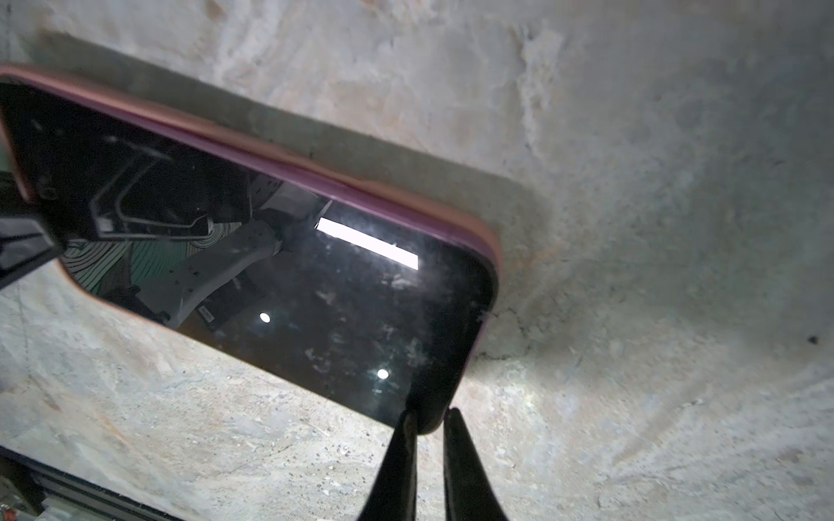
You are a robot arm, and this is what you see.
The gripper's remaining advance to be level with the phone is 1.1 cm.
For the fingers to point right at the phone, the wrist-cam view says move up.
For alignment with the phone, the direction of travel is left.
